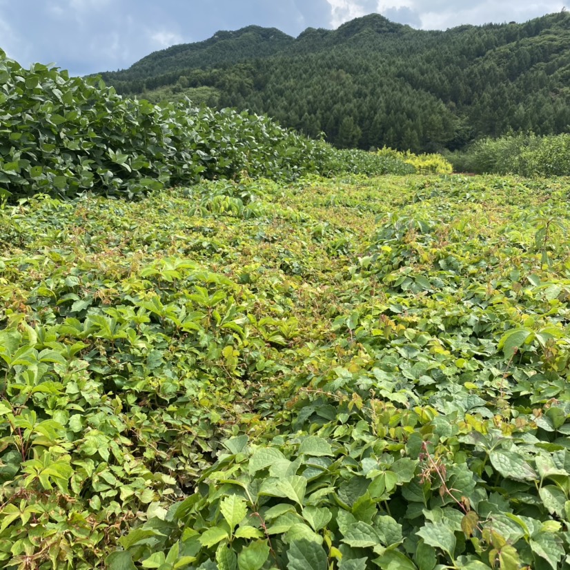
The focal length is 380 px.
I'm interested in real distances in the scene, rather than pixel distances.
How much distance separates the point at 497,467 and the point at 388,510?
1.41ft

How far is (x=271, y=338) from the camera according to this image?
312 cm

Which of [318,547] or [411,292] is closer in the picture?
[318,547]

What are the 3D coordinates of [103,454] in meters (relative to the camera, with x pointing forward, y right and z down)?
(1.89, -0.89, 0.83)

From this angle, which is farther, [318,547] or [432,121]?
[432,121]

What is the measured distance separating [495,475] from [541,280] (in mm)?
2118

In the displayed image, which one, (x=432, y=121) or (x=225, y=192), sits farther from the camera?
(x=432, y=121)

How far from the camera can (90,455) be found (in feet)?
6.21

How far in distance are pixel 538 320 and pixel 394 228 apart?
268 centimetres

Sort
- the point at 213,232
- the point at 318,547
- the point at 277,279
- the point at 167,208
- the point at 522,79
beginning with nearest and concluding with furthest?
the point at 318,547
the point at 277,279
the point at 213,232
the point at 167,208
the point at 522,79

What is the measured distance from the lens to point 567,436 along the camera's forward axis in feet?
5.32

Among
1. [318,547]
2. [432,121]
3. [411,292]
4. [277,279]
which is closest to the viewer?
[318,547]

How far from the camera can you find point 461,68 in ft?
218

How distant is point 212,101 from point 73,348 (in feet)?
212

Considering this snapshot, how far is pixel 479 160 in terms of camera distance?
1012 inches

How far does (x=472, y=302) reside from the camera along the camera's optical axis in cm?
299

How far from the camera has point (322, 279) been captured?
457cm

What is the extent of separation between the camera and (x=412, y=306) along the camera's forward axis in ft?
10.3

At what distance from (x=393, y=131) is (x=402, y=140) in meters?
1.43

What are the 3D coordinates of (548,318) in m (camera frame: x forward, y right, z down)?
(2.41, 1.65, 0.21)

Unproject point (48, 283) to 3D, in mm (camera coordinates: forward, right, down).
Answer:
(2959, -1817, -13)

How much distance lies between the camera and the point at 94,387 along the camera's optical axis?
218 cm

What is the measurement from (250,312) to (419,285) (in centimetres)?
155
